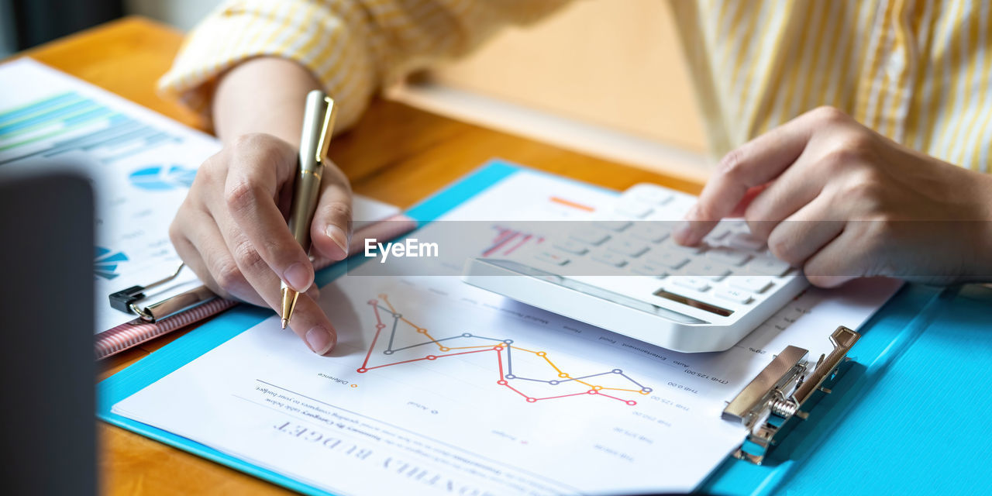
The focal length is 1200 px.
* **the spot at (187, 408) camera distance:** 49.3cm
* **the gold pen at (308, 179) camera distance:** 59.1cm
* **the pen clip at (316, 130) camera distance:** 60.8cm
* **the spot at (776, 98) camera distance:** 81.0cm
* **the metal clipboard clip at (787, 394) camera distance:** 50.7cm
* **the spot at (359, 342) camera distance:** 53.9cm
